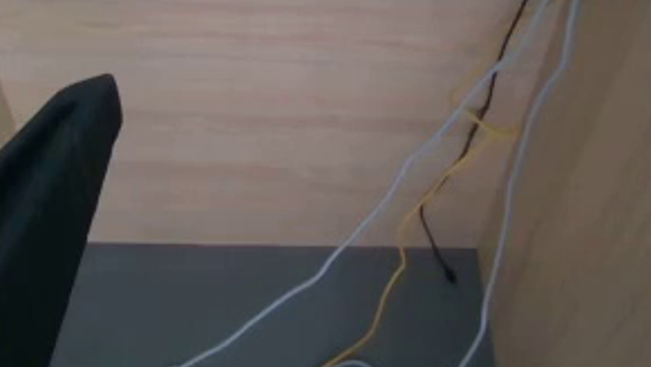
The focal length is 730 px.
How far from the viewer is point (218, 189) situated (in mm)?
1207

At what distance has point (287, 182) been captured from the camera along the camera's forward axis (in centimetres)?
119.5

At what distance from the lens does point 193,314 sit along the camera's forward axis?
1240 millimetres

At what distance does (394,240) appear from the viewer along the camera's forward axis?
1.321 meters

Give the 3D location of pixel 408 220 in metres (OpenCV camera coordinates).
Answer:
(0.141, 0.062, 1.277)

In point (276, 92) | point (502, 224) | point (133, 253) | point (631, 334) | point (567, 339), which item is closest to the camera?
point (631, 334)

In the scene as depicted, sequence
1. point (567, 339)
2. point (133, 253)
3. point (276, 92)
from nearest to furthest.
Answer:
point (567, 339), point (276, 92), point (133, 253)

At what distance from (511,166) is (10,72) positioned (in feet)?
2.414

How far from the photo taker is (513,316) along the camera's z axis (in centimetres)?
112.8

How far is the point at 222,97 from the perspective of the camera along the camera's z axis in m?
1.053

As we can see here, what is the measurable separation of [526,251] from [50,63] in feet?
2.331

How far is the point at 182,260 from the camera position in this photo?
1299mm

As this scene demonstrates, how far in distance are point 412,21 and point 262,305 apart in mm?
555

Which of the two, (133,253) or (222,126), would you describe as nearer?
(222,126)

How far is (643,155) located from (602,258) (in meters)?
0.144

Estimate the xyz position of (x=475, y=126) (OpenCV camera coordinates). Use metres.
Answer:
(0.223, -0.085, 1.101)

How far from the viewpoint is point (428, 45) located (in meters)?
0.988

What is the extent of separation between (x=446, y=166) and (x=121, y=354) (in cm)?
58.7

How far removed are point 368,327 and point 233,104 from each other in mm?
439

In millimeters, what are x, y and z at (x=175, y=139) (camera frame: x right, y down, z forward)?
(-224, -66, 1116)

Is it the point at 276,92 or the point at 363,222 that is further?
the point at 363,222

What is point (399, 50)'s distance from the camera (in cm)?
99.1

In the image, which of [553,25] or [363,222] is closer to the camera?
[553,25]
